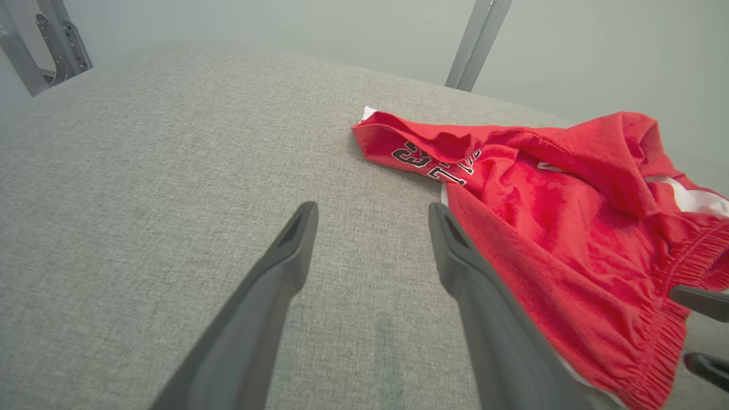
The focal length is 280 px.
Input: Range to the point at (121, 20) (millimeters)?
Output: Close to 659 mm.
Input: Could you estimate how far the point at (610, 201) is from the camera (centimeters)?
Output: Depth: 21.5 cm.
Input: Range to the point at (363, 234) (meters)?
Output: That's 0.178 m.
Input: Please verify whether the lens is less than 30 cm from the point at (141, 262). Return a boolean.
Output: True
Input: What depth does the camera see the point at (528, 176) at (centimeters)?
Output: Estimated at 23.0 cm.
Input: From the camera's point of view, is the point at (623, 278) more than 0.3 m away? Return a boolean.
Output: False
